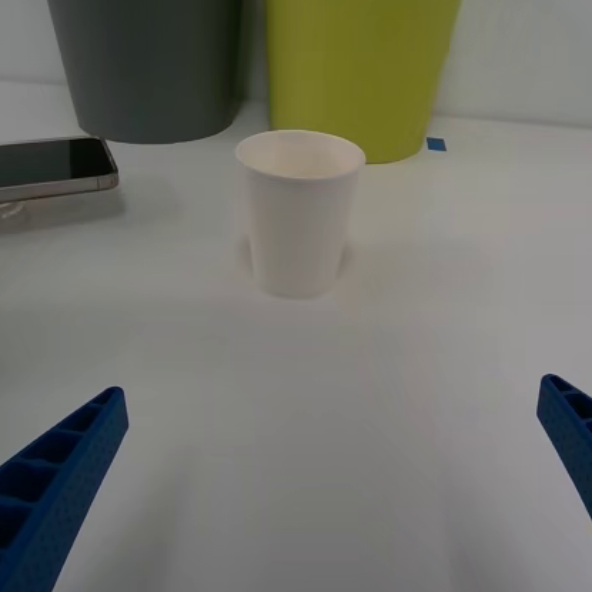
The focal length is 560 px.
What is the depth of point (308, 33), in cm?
46.5
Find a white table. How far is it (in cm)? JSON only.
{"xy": [421, 420], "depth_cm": 25.8}
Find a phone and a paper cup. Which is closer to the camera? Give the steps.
Phone: at (50, 166), depth ≈ 37.7 cm
Paper cup: at (297, 210), depth ≈ 29.1 cm
Depths: 29.1 < 37.7
Closer to the camera: paper cup
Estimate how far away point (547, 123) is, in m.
0.678
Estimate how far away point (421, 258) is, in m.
0.383
